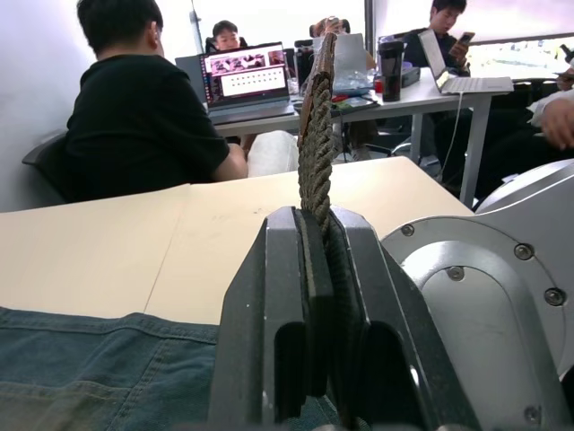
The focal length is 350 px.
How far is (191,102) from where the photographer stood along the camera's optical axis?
2.788ft

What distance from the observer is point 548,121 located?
940mm

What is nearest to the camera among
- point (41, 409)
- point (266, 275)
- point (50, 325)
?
point (266, 275)

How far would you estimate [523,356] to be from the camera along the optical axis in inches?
4.22

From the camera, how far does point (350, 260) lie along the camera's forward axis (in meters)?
0.07

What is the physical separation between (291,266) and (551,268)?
0.336 ft

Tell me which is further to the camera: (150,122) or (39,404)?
(150,122)

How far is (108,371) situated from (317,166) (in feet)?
0.99

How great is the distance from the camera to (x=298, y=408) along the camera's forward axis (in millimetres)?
64

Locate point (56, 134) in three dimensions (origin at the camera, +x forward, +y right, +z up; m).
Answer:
(0.915, -0.599, 0.207)

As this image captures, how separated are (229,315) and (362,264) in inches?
1.04

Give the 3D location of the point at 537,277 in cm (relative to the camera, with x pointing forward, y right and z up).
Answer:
(11.7, 8.5, -2.2)

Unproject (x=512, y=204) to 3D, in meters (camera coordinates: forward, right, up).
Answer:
(0.132, 0.086, 0.004)

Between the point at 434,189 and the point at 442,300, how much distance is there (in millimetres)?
490

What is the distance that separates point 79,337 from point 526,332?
1.241 feet

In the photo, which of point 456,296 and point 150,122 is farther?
point 150,122

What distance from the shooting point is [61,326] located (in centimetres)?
36.6

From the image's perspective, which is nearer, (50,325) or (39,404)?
(39,404)

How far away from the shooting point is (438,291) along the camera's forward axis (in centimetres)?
12.9

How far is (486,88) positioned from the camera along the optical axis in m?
1.15

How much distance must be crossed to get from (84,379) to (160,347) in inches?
2.48

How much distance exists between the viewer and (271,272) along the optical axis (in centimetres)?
6.5

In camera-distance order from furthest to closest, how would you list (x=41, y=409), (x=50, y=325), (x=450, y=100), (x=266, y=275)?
(x=450, y=100)
(x=50, y=325)
(x=41, y=409)
(x=266, y=275)
